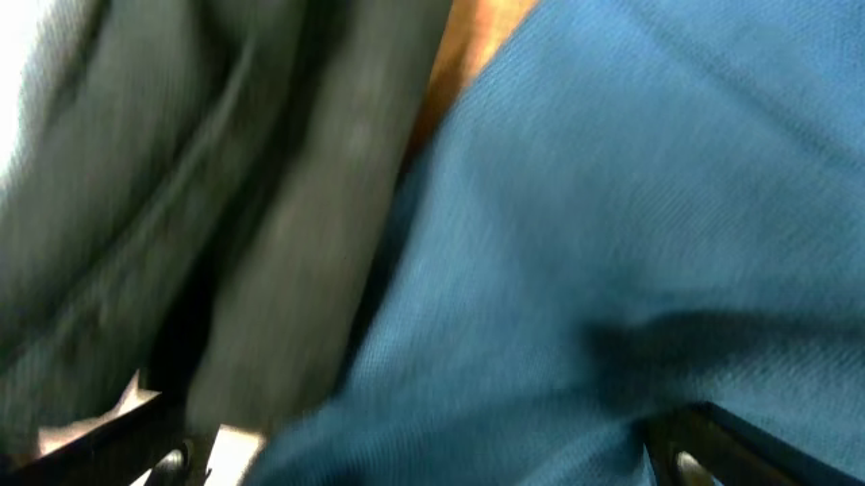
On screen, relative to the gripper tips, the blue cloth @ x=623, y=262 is higher.
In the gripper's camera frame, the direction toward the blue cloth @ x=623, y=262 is up.
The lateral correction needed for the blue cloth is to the right.
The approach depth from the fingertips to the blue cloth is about 0.9 centimetres.
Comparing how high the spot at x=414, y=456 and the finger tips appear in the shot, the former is lower.
